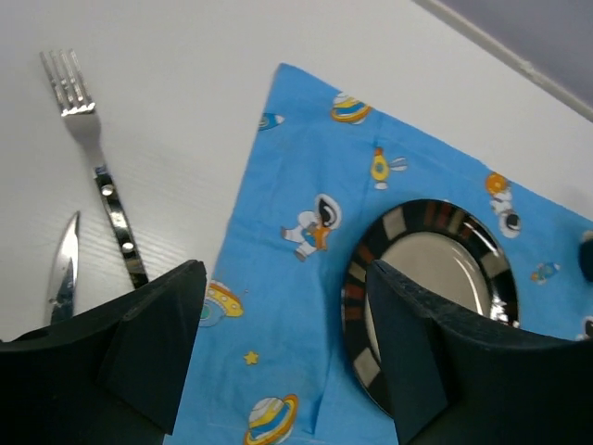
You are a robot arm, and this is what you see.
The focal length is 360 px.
**Question:** Next, the distance between the knife at <63, 269> and the fork at <94, 139>. Report lengths in centimetres. Leave out the unit.
**Answer:** 10.4

**Question:** What is the depth value of the fork at <94, 139>? Report lengths in centimetres. Leave out the unit.
**Answer:** 28.7

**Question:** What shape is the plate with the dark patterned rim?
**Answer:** Round

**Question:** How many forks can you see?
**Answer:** One

**Question:** What is the depth value of the surface at <221, 119>? Report lengths in centimetres. Leave out the unit.
**Answer:** 33.0

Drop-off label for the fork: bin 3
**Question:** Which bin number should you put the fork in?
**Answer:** Bin 3

**Question:** Which one is closer up, the knife at <63, 269> or the surface at <190, 135>?
**Answer:** knife at <63, 269>

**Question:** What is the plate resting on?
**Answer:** A blue space-themed cloth

